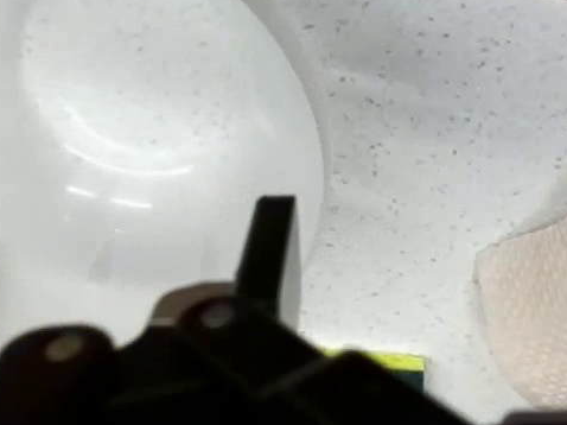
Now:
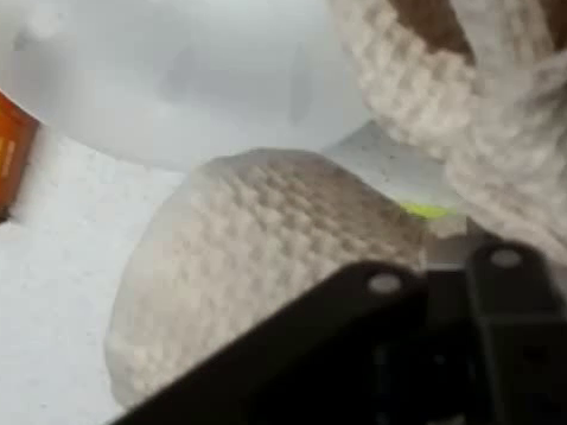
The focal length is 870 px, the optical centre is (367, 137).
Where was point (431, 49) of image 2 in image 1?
hidden
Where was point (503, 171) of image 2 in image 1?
moved
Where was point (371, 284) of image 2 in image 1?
on the gripper
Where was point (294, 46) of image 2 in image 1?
[207, 230]
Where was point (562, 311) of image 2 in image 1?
on the gripper
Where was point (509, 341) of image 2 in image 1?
on the gripper
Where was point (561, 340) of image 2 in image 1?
on the gripper
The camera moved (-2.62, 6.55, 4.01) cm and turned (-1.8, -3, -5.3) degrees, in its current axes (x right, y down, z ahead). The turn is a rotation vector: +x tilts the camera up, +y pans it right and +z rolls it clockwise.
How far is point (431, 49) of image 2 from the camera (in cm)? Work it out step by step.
In image 1: hidden, so can't triangulate
Depth ~ 15.5 cm
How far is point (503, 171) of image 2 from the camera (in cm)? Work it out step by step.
In image 1: it moved, so can't triangulate
Depth ~ 14.2 cm
